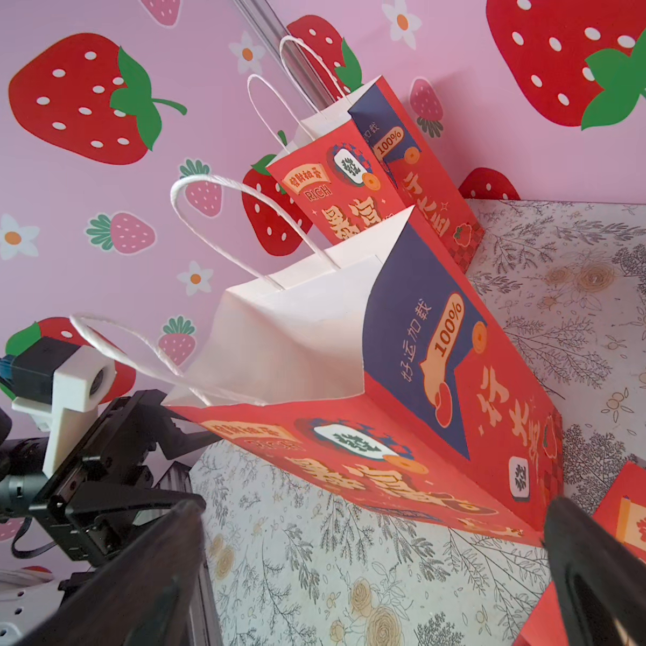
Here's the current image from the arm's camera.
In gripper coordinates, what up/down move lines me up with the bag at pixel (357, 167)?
Up by 43 millimetres
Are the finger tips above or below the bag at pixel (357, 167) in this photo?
Below
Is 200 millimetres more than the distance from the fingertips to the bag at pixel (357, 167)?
No
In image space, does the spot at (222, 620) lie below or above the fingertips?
Below
